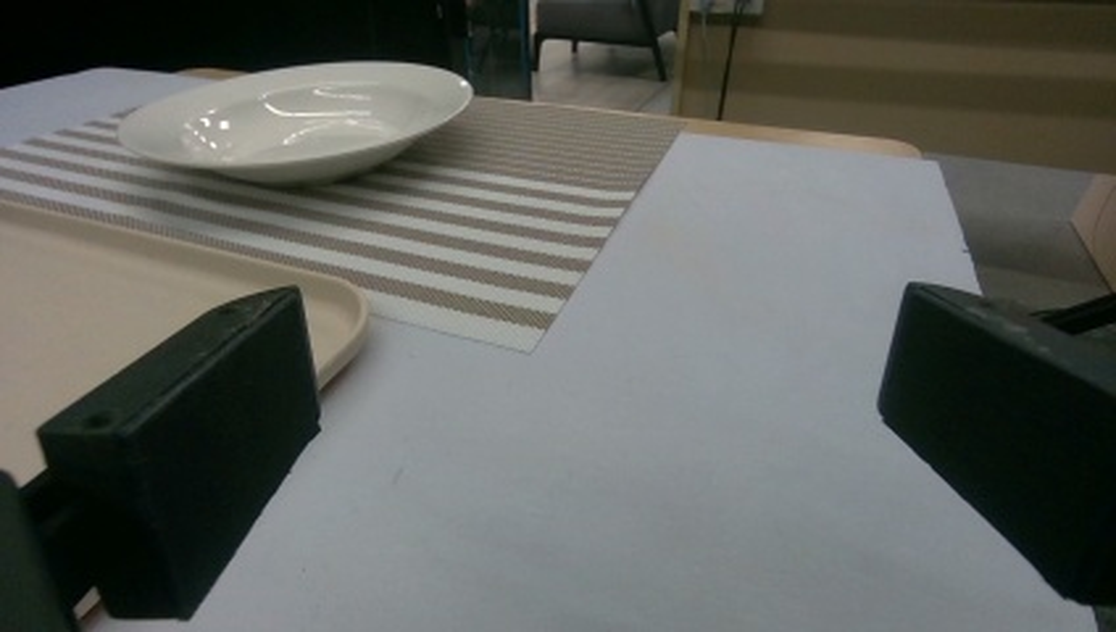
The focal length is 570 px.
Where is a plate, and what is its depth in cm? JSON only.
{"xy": [304, 125], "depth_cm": 41.8}
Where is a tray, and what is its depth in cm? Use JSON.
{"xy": [106, 285], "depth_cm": 25.5}
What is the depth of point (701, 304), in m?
0.242
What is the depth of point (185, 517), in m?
0.061
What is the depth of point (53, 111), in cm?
48.6
